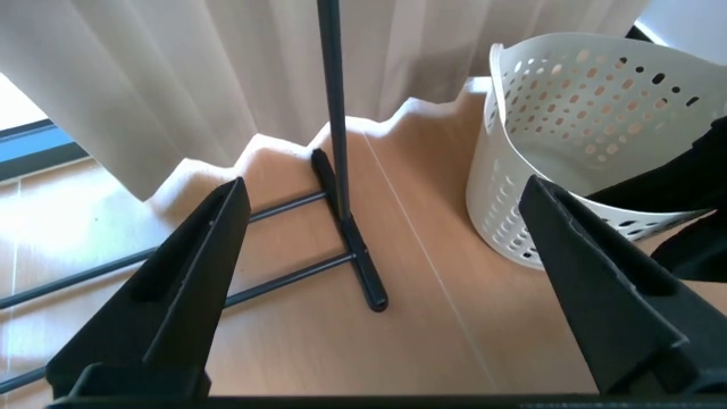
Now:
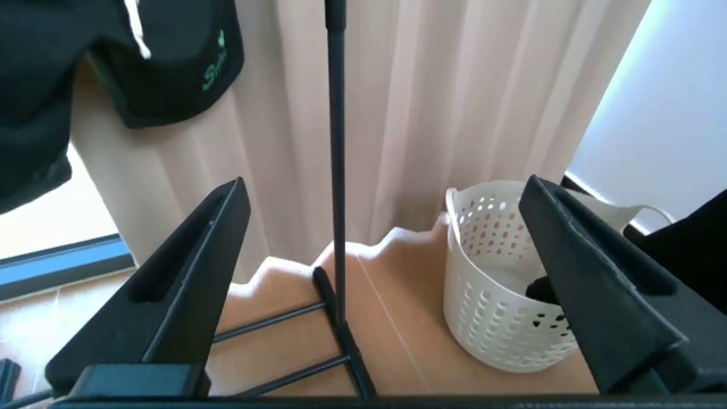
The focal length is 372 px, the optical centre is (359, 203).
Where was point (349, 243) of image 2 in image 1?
[352, 119]
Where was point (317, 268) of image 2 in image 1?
[315, 150]
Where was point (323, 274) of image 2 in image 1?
[323, 157]
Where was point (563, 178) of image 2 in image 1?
[632, 29]
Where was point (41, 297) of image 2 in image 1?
[0, 188]
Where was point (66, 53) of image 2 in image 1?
out of view
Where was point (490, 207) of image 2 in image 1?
[539, 71]
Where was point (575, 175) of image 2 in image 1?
[646, 26]
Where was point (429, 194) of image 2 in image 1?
[456, 56]
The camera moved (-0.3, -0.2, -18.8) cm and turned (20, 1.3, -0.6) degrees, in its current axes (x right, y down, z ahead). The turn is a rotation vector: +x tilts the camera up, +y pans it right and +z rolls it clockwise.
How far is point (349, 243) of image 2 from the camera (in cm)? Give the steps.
In image 1: (352, 119)
Lens distortion: small
Corrected for the turn = (352, 119) rotated by (-20, -1.3, 0.6) degrees = (344, 250)
Shift in y = 250 − 243 = 7 px, too small to triangulate
Estimated depth ≈ 117.6 cm
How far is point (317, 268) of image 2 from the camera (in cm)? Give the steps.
In image 1: (315, 150)
Lens distortion: small
Corrected for the turn = (315, 150) rotated by (-20, -1.3, 0.6) degrees = (306, 281)
Shift in y = 281 − 268 = 13 px
Pixels from centre = 281 − 203 = 78 px
Depth = (focal length × move down − pixels from centre × move ahead) ÷ shift = (372 × (-0.2) − 78 × (-18.8)) ÷ 13 = (-74.4 − (-1466.4)) ÷ 13 = 1392 ÷ 13 = 107.1 cm
